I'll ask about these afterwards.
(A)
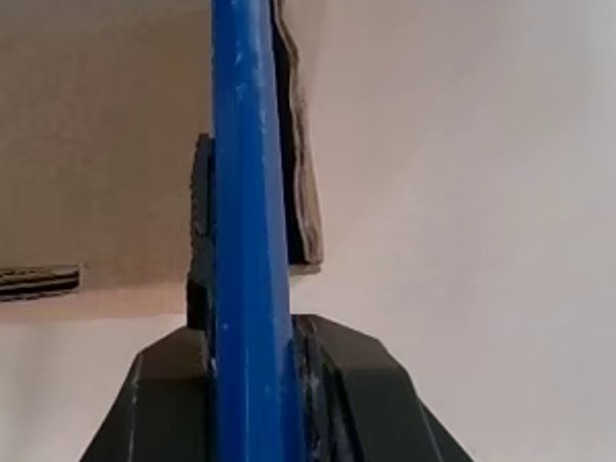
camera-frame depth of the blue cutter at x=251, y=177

7.5 centimeters

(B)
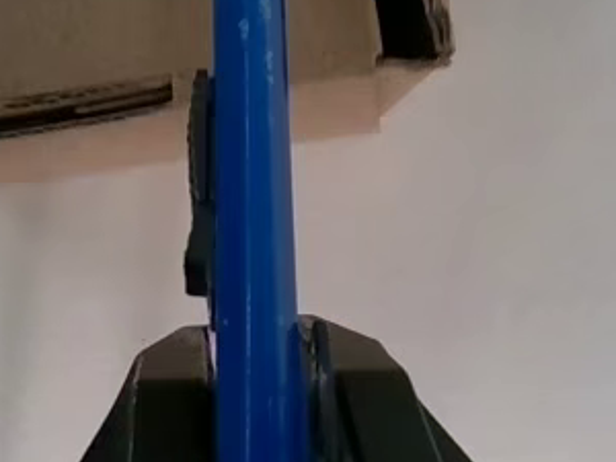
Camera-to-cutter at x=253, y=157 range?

7.5 centimeters

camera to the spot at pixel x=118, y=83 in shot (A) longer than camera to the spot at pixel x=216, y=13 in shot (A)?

yes

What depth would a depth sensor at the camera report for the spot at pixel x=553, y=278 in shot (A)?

18.6 centimeters

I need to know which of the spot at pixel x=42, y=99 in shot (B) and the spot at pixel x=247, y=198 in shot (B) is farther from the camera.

the spot at pixel x=42, y=99 in shot (B)

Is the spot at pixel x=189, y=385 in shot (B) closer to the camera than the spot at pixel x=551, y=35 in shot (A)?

yes

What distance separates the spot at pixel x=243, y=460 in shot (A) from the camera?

6.3 centimeters

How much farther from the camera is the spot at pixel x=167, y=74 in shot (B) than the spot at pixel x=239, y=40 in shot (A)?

2.6 centimeters

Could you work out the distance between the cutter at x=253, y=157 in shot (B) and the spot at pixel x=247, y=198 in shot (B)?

0.4 centimeters

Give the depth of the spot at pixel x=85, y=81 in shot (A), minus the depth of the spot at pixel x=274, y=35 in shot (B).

5.0 centimeters

